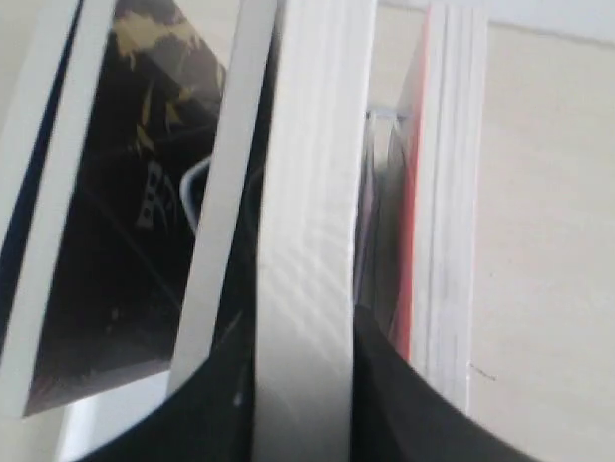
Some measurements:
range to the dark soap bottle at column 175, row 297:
Not in the image.
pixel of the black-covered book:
column 129, row 192
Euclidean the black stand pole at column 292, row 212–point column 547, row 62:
Black stand pole not visible.
